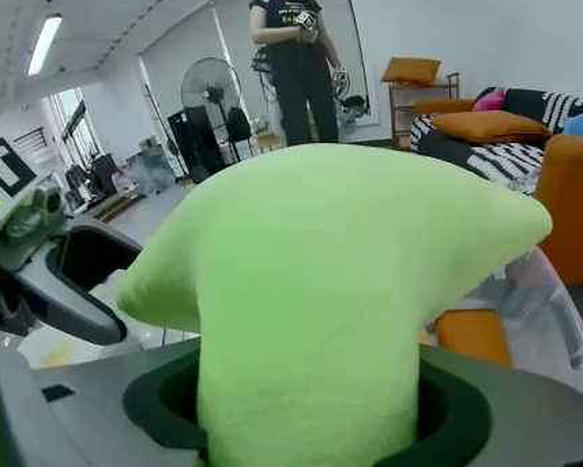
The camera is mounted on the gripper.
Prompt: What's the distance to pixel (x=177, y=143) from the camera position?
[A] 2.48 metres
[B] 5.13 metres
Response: [A] 2.48 metres

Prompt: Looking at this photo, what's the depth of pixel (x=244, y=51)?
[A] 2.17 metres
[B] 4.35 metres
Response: [A] 2.17 metres

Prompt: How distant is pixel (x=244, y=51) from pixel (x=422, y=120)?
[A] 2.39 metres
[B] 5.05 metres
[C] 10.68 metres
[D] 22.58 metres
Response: [A] 2.39 metres

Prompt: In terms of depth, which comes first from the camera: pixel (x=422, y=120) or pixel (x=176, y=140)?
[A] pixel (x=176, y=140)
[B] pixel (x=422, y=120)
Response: [B] pixel (x=422, y=120)

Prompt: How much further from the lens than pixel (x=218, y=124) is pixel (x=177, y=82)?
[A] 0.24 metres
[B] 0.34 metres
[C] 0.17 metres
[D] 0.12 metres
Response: [B] 0.34 metres

